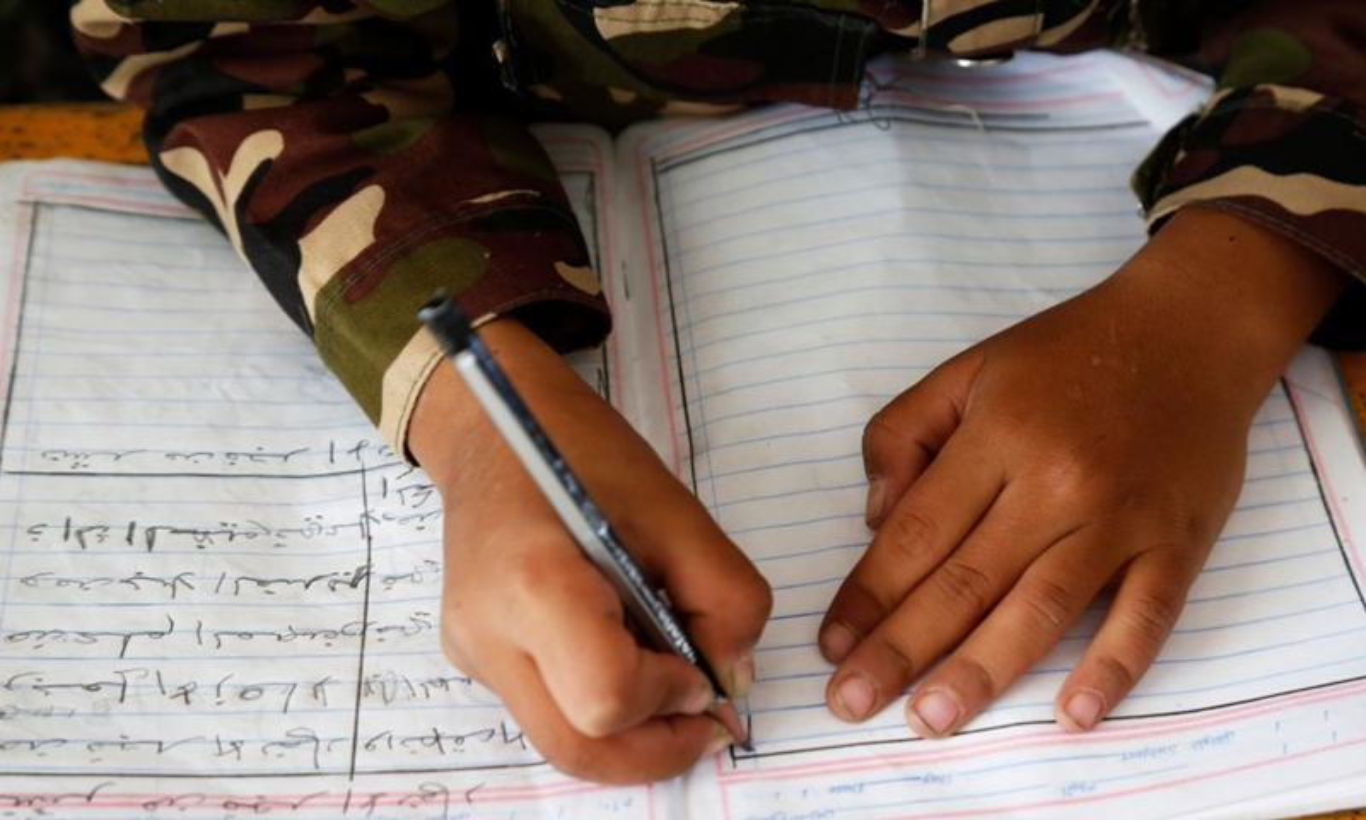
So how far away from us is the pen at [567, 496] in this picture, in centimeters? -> It's about 45.5 cm away.
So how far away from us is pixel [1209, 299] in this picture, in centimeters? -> It's about 57.9 cm away.
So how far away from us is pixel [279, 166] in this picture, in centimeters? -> It's about 58.2 cm away.
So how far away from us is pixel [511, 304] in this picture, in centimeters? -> It's about 55.1 cm away.
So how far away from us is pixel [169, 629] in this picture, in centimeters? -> It's about 53.5 cm away.
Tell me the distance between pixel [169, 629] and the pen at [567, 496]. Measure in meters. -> The distance is about 0.143 m.
